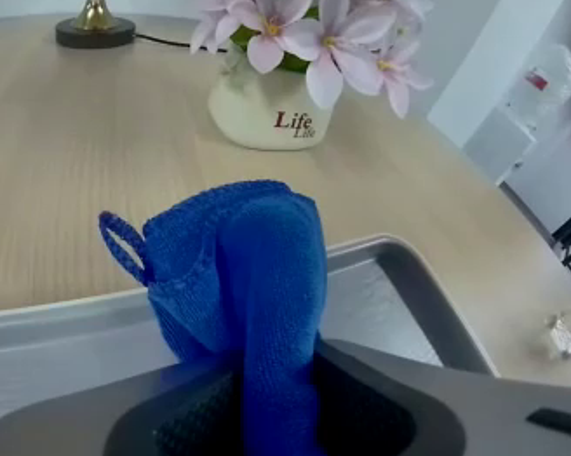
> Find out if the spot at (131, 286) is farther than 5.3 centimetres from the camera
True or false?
True.
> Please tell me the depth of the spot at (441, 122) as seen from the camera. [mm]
The depth is 950 millimetres.
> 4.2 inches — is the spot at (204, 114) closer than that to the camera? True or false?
False.
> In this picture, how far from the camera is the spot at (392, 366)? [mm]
The spot at (392, 366) sits about 77 millimetres away.
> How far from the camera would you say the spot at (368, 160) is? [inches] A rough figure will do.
About 12 inches.
